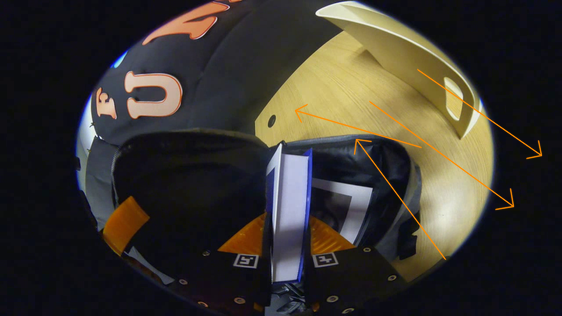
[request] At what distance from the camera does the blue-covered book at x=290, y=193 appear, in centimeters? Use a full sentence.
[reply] The blue-covered book at x=290, y=193 has a depth from the camera of 11.9 cm.
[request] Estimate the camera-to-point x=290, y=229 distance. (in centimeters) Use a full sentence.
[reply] The camera is separated from point x=290, y=229 by 11.0 cm.
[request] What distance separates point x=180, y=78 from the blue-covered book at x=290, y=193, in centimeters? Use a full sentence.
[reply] The real-world distance between point x=180, y=78 and the blue-covered book at x=290, y=193 is approximately 56.5 cm.
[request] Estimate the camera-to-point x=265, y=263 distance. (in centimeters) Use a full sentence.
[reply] Point x=265, y=263 has a depth from the camera of 6.0 cm.
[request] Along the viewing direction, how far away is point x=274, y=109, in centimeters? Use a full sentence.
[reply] The distance between the lens and point x=274, y=109 is 53.1 cm.
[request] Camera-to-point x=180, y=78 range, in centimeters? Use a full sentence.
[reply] From where the picture was taken, point x=180, y=78 is about 31.6 cm away.
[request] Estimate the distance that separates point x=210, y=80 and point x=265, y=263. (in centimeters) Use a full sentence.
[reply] The real-world distance between point x=210, y=80 and point x=265, y=263 is approximately 58.2 cm.
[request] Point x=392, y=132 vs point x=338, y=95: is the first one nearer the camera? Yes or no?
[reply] yes
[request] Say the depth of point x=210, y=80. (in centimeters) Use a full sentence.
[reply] Relative to the camera, point x=210, y=80 sits at a depth of 39.0 cm.
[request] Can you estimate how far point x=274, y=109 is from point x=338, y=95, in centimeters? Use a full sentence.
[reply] Measured point to point, point x=338, y=95 and point x=274, y=109 are 31.8 cm apart.
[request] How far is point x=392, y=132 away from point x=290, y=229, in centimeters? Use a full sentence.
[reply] distance from point x=392, y=132 to point x=290, y=229 is roughly 20.7 cm
